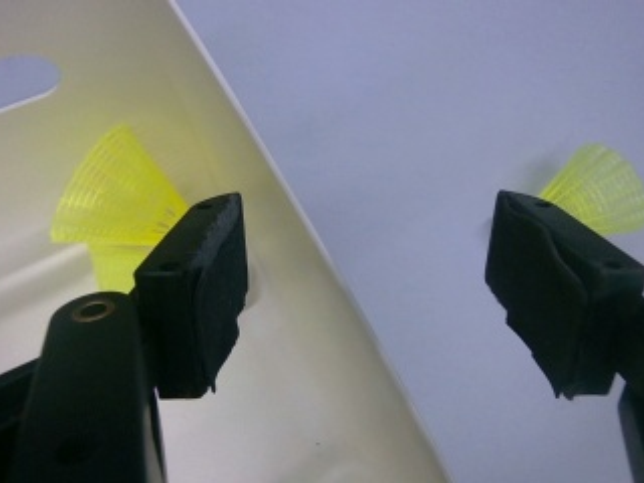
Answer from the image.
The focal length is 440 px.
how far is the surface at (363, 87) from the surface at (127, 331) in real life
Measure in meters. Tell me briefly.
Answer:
Somewhere around 0.282 metres.
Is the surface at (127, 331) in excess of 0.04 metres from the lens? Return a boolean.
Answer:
true
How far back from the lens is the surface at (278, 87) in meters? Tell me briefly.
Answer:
About 0.307 metres from the camera.
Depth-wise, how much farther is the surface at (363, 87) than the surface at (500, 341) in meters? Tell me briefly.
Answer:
Close to 0.041 metres.
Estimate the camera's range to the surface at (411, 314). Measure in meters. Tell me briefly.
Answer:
0.272 metres.
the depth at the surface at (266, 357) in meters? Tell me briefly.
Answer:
Approximately 0.252 metres.
